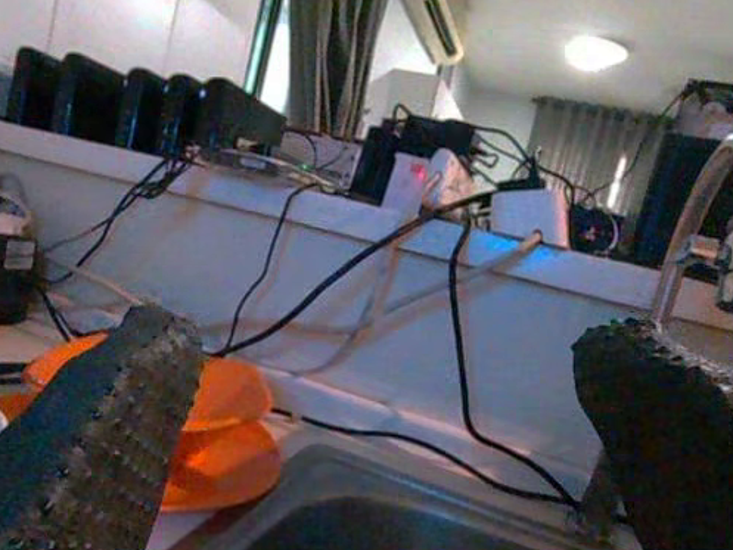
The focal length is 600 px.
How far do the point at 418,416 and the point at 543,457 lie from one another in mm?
125

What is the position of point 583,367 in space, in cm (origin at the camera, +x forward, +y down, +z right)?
(10.3, 1.6, 3.7)

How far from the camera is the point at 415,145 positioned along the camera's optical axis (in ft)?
2.12

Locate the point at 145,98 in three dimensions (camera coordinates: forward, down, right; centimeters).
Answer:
(77.1, -23.1, -29.1)

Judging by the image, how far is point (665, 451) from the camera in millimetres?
80

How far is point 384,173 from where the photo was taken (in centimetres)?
66.2

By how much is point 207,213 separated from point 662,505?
62.8 cm

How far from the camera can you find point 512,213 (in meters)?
0.54

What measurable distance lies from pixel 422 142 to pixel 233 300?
266 mm

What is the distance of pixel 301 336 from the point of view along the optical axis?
0.63m

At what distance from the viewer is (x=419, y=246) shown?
57.6 centimetres

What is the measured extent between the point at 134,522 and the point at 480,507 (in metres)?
0.50

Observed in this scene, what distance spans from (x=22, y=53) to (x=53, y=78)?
0.154 feet

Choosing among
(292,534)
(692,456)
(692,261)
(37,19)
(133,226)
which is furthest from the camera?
(37,19)

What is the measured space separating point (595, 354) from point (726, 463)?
31 millimetres

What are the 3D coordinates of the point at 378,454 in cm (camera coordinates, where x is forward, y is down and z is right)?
(57.3, 17.5, 1.1)

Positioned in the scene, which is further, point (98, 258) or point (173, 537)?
point (98, 258)

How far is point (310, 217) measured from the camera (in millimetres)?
611

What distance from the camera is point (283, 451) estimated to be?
1.755 feet

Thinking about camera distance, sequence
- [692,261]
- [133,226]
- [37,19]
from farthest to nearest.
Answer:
[37,19] > [133,226] > [692,261]

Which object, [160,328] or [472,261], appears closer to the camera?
[160,328]

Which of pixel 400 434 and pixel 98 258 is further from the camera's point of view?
pixel 98 258

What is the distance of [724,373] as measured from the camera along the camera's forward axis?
78 millimetres
